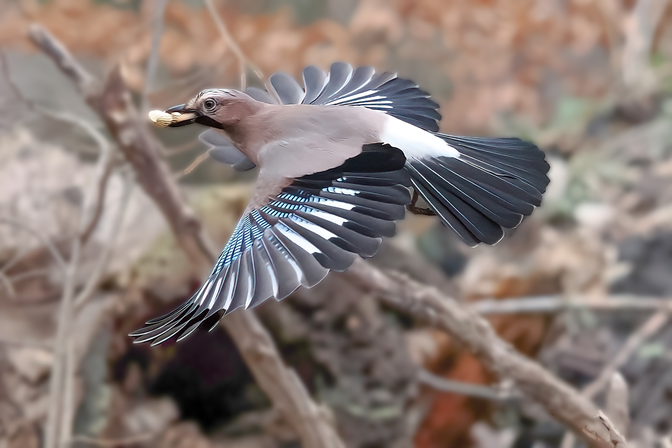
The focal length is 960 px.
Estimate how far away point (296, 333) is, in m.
1.460
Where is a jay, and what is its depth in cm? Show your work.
Location: (339, 180)
Endpoints: (130, 335), (530, 143)
Size in pixels = √((530 − 130)² + (335 − 143)²) = 444 px
Actual size ≈ 36.0 cm
Depth = focal length × actual size / size in pixels = 960 × 36.0 / 444 = 77.8 cm
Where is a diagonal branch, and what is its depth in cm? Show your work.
Location: (479, 342)
Endpoints: (358, 260), (592, 419)
Size in pixels = √((592 − 358)² + (419 − 260)²) = 283 px
Actual size ≈ 34.0 cm
Depth = focal length × actual size / size in pixels = 960 × 34.0 / 283 = 115.3 cm
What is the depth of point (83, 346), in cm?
141.1
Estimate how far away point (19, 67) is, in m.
1.683
